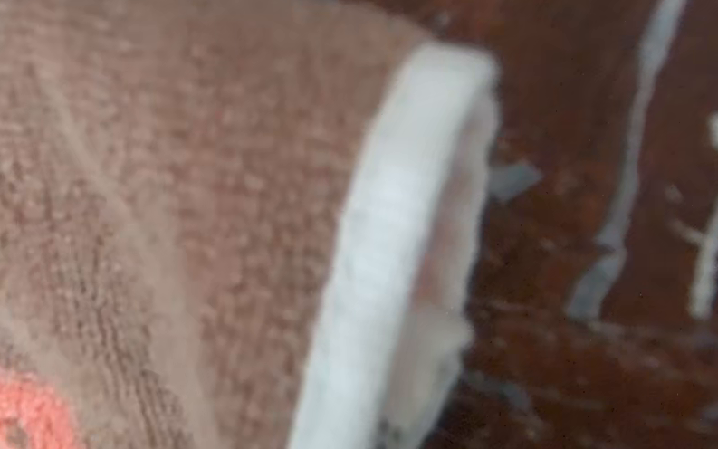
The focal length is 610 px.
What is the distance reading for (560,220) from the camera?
0.067m

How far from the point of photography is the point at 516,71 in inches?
2.51

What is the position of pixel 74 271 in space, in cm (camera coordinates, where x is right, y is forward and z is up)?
(-4.0, 8.1, -0.6)

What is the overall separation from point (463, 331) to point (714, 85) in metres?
0.033

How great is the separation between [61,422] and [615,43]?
9.3 cm

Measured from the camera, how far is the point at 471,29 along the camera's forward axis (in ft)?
0.210

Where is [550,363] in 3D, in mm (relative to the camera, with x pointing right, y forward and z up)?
(21, 72, -15)

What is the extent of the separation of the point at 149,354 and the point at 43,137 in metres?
0.031

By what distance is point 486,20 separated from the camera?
2.49 inches

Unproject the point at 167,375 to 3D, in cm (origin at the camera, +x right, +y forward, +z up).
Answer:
(-2.6, 8.1, -1.9)

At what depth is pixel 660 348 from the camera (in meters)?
0.067

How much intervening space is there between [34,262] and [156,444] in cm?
3.1

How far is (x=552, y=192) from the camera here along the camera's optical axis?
0.066 metres

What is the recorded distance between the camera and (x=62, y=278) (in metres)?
0.082

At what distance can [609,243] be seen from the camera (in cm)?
6.6

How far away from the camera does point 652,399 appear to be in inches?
2.71
